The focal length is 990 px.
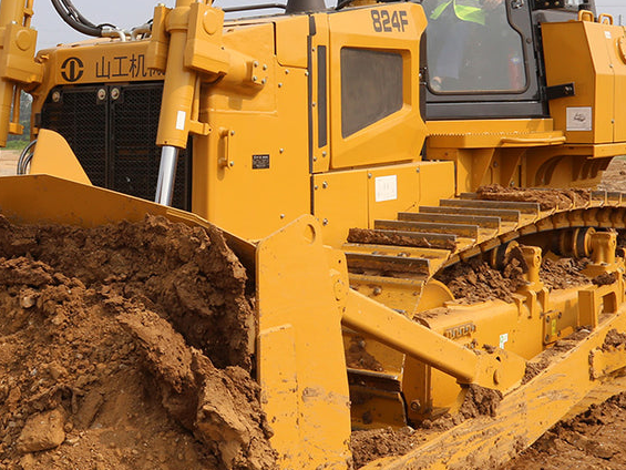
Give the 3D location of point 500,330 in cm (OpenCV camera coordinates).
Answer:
(90, 47, 513)

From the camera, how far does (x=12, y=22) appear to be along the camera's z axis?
502cm

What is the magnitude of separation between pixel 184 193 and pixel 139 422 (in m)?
1.48

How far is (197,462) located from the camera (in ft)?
10.6

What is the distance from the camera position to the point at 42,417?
10.9 ft

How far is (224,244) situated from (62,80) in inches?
76.5

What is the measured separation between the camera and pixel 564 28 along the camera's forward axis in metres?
6.43

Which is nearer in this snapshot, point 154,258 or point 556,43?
point 154,258

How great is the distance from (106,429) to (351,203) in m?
2.17

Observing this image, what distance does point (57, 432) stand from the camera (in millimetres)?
3260

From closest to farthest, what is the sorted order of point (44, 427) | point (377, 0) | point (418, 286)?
point (44, 427), point (418, 286), point (377, 0)

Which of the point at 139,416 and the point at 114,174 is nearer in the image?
the point at 139,416

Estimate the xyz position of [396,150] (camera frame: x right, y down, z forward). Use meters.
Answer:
(0.42, -0.45, 5.41)

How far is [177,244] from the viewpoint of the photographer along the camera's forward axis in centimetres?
346

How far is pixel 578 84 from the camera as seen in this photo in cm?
638

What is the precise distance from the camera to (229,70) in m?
4.40

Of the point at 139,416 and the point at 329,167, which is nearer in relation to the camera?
the point at 139,416

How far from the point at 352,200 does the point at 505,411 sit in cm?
123

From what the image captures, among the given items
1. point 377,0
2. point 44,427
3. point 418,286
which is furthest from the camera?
point 377,0

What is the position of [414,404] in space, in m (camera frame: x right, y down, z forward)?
(0.44, 0.76, 4.62)

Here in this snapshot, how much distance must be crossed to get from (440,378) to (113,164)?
1.80 meters

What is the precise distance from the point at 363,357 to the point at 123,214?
1426 millimetres

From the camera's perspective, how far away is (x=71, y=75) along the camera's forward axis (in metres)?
4.82
